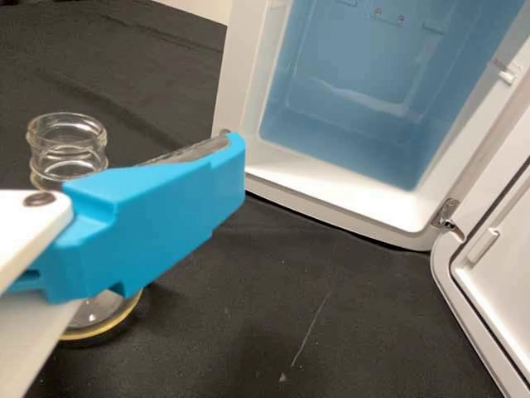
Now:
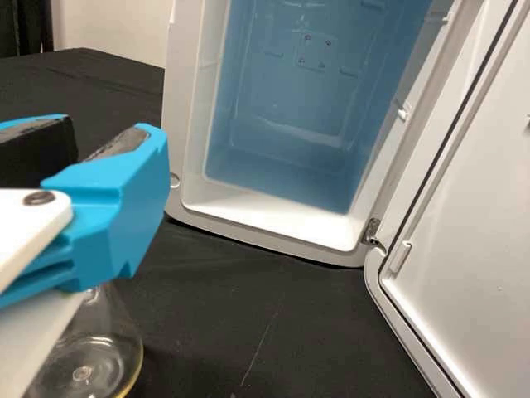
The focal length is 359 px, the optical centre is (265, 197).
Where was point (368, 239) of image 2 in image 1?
[442, 221]
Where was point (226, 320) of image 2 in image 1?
[276, 292]
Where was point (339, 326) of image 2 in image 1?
[400, 314]
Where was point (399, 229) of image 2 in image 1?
[486, 213]
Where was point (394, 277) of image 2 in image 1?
[471, 267]
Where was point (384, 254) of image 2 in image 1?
[461, 240]
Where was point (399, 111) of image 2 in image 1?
[502, 73]
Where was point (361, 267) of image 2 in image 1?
[427, 252]
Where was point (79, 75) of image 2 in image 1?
[131, 24]
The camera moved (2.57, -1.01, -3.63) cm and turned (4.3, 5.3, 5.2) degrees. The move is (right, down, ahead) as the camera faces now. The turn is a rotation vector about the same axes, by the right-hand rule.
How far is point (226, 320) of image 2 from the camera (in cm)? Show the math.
Same point in image 1: (276, 292)
Lens distortion: small
Without the rotation = (276, 292) rotated by (-4.3, -5.3, -5.2) degrees = (253, 322)
Parallax in x = 253 - 226 = 27 px
Pixels from centre = 253 - 265 = -12 px
Depth = (focal length · move right - pixels from centre · move ahead) / parallax = (359 · 2.57 - (-12) · (-3.63)) / 27 = (922.63 - 43.56) / 27 = 879.07 / 27 = 32.6 cm
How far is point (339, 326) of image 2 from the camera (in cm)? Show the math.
Same point in image 1: (400, 314)
Lens distortion: small
Without the rotation = (400, 314) rotated by (-4.3, -5.3, -5.2) degrees = (377, 329)
Parallax in x = 377 - 339 = 38 px
Pixels from centre = 377 - 265 = 112 px
Depth = (focal length · move right - pixels from centre · move ahead) / parallax = (359 · 2.57 - 112 · (-3.63)) / 38 = (922.63 - (-406.56)) / 38 = 1329.19 / 38 = 35.0 cm
